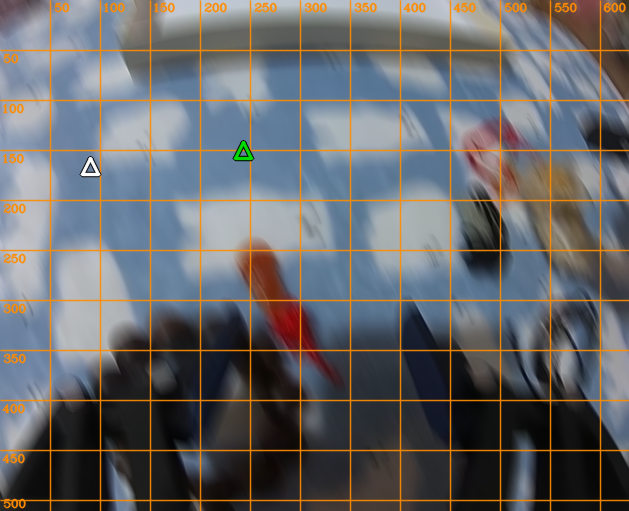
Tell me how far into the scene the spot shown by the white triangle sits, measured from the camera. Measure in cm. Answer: about 15.0 cm
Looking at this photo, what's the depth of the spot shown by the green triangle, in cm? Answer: about 16.7 cm
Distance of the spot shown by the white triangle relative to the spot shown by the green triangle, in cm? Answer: about 9.3 cm
